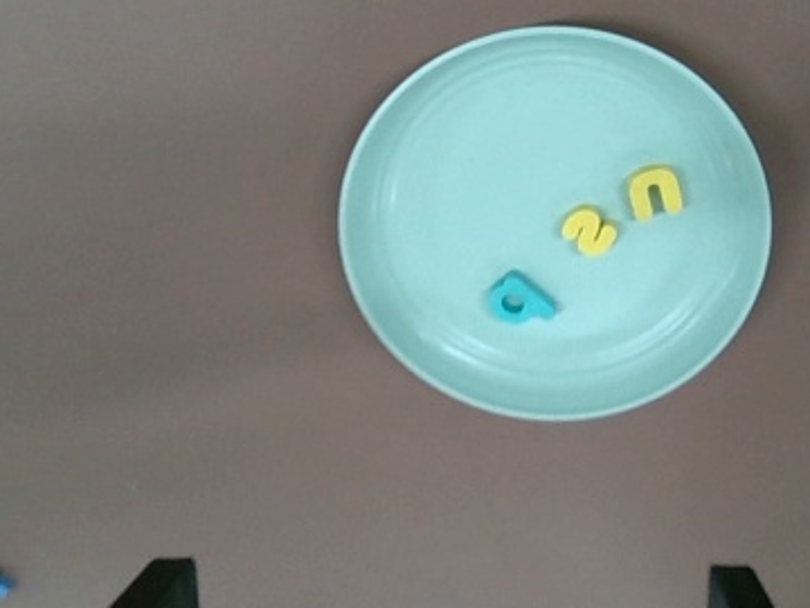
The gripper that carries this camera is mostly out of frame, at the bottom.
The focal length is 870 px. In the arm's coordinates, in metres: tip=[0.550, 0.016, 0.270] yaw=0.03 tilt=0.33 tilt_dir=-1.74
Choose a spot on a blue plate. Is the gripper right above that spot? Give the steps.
Blue plate: pixel (520, 152)
Going straight down, the gripper lands at: (527, 153)
Gap right in the image ≈ -0.003 m
Gap up in the image ≈ 0.000 m
Image right, in the arm's axes = (cos(yaw), sin(yaw)) = (cos(0.03), sin(0.03)) = (1.000, 0.030)
Image up, in the arm's axes = (-sin(yaw), cos(yaw)) = (-0.030, 1.000)
Move = gap right * image right + gap up * image up = -0.003 * (1.000, 0.030) + 0.000 * (-0.030, 1.000) = (-0.003, 0.000) m
New position = tip + move = (0.550, 0.016) + (-0.003, 0.000) = (0.547, 0.016) m
Distance to move = sqrt((-0.003)^2 + 0.000^2) = 0.003 m
Lined up (within 0.02 m)? 0.003 < 0.02, so yes
